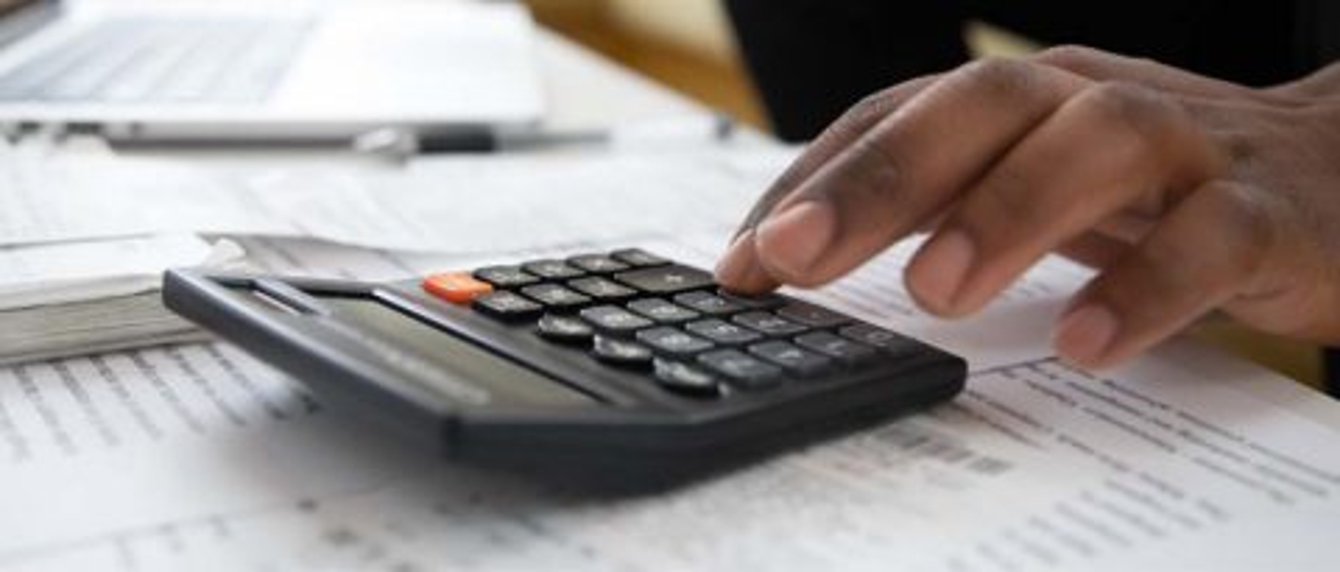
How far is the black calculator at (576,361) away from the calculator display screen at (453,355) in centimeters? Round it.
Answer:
2 centimeters
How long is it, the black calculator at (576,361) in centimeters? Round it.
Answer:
15 centimeters
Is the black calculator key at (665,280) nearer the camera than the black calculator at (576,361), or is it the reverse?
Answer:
the black calculator
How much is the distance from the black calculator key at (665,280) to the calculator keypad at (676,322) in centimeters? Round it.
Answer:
4 centimeters
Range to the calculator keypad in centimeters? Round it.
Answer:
41 centimeters
